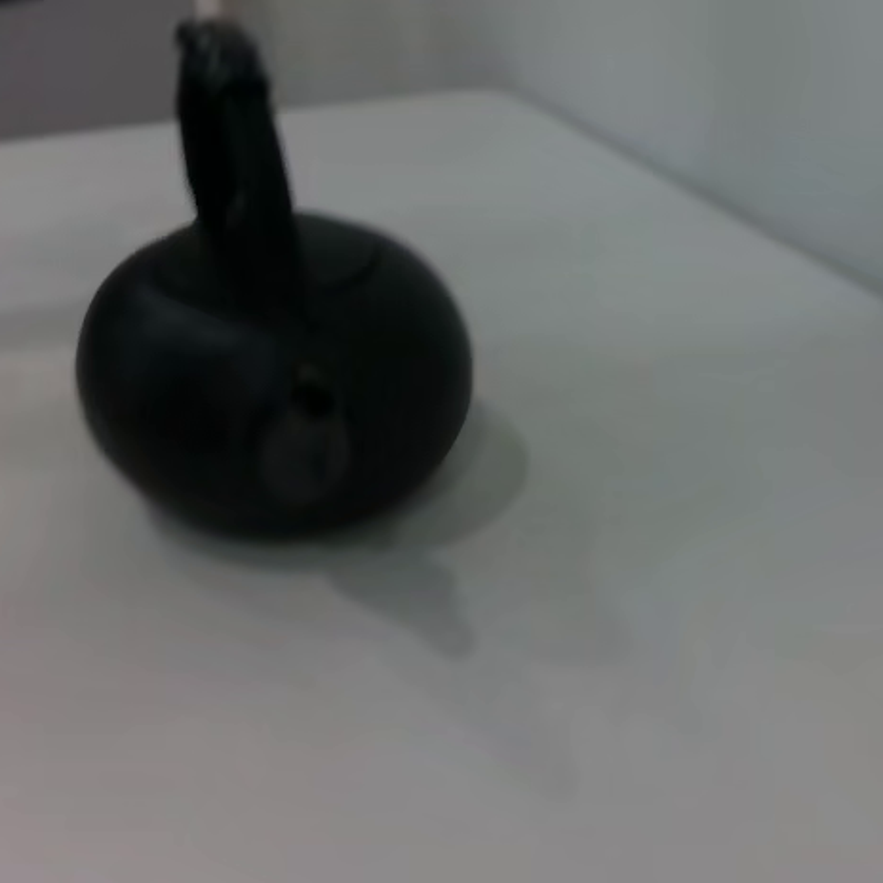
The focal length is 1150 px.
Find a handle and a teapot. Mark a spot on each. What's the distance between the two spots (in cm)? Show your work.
Handle: pixel (229, 130), depth ≈ 32.2 cm
Teapot: pixel (274, 358), depth ≈ 33.0 cm
Offset across the image ≈ 6.3 cm
Depth offset = 33.0 - 32.2 = 0.8 cm
Straight-line distance = √(offset across the image² + depth offset²) = √(6.3² + 0.8²) = 6.4 cm
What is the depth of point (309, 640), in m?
0.338
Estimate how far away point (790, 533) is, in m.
0.380
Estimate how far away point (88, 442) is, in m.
0.430
